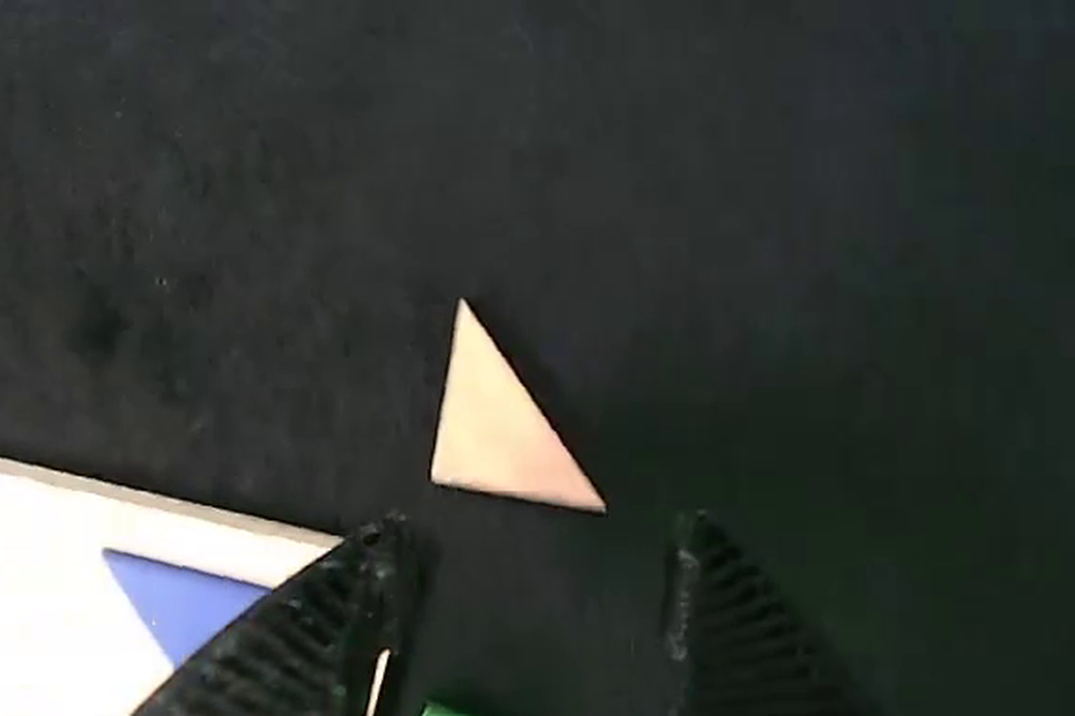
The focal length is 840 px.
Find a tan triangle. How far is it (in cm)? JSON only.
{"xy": [506, 432], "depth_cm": 16.5}
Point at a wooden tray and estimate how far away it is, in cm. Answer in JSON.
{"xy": [15, 577], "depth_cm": 17.3}
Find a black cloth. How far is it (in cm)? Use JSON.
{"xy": [778, 186], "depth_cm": 17.2}
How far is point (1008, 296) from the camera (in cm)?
17.7
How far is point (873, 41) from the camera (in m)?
0.17
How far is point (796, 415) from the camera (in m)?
0.18
